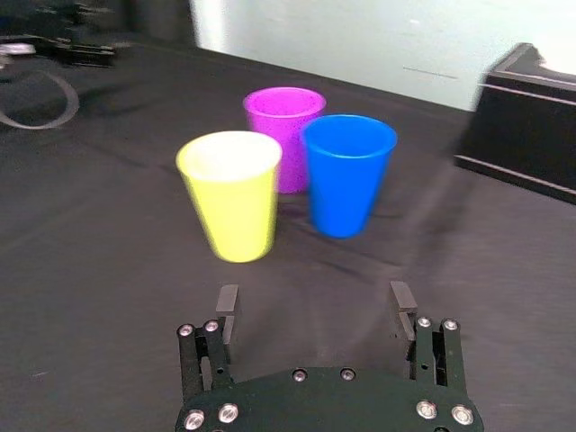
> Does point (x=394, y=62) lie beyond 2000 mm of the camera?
no
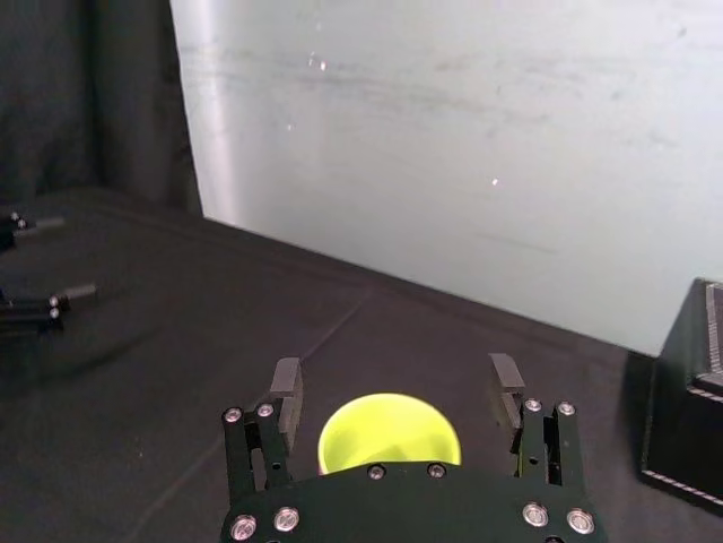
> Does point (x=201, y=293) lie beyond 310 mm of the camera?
yes
